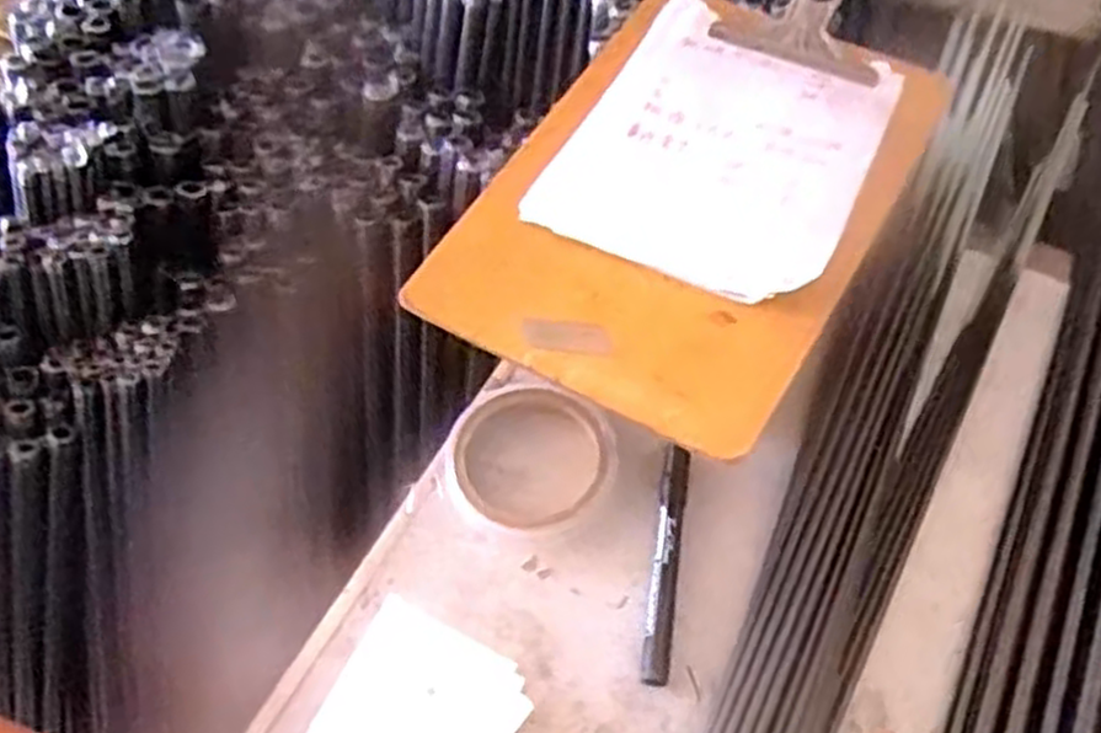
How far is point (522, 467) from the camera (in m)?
0.528
